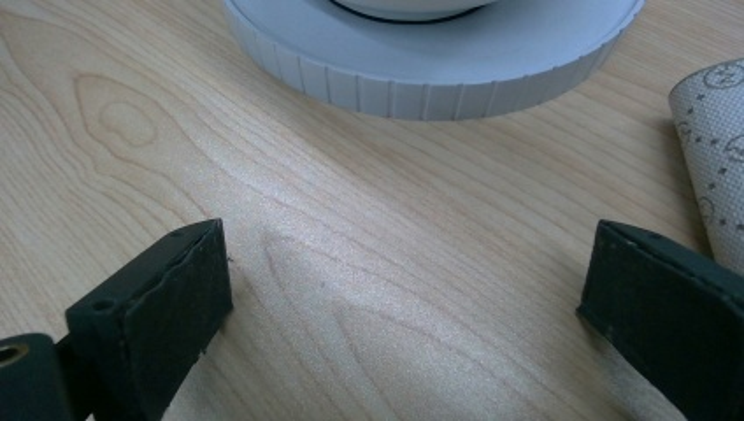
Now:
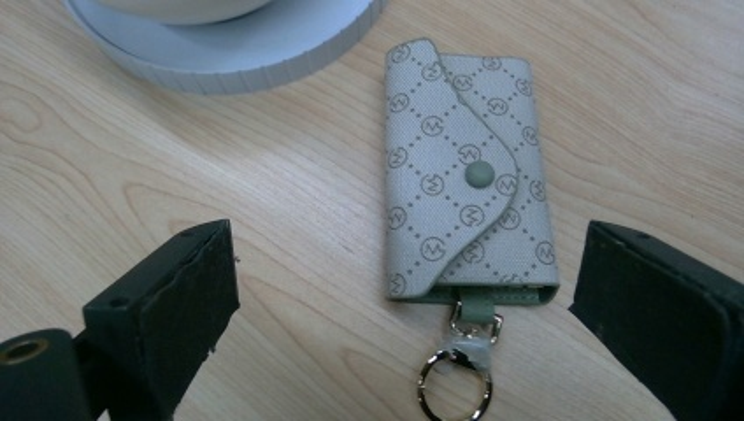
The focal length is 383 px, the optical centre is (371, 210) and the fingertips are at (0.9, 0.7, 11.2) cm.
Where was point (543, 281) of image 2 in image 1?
out of view
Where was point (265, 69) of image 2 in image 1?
[496, 85]
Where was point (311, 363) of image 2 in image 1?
out of view
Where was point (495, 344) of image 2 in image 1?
out of view
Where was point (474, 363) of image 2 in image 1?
out of view
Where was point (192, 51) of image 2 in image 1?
[385, 56]
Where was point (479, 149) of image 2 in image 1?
out of view
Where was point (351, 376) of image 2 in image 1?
out of view
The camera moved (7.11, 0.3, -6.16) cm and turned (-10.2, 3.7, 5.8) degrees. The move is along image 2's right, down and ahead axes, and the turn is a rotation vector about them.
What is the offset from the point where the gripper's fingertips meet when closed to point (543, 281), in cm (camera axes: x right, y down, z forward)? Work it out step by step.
Match in image 1: out of view, so can't triangulate
Estimated depth ≈ 13.3 cm
Right of the camera = (x - centre x) · depth / focal length = (543 - 371) · 13.3 / 383 = 6.0 cm
Down from the camera = (y - centre y) · depth / focal length = (281 - 210) · 13.3 / 383 = 2.5 cm
From the fingertips = (right, down, depth) - fingertips = (6.0, 2.5, 13.3) - (0.9, 0.7, 11.2) = (5.1, 1.8, 2.1) cm
Between the fingers? no
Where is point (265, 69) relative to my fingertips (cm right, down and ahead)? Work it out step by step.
Match in image 1: (496, 85)
Lens distortion: small
With the camera's turn undone = (496, 85) rotated by (10.2, -3.7, -5.8) degrees = (461, -5)
Parallax in x = 461 - 265 = 196 px
Pixels from centre = 461 - 371 = 90 px
Depth = (focal length · move right - pixels from centre · move ahead) / parallax = (383 · 7.11 - 90 · (-6.16)) / 196 = (2723.13 - (-554.4)) / 196 = 3277.53 / 196 = 16.7 cm
Right of the camera = (x - centre x) · depth / focal length = (265 - 371) · 16.7 / 383 = -4.6 cm
Down from the camera = (y - centre y) · depth / focal length = (69 - 210) · 16.7 / 383 = -6.1 cm
From the fingertips = (right, down, depth) - fingertips = (-4.6, -6.1, 16.7) - (0.9, 0.7, 11.2) = (-5.5, -6.8, 5.5) cm
Between the fingers? no
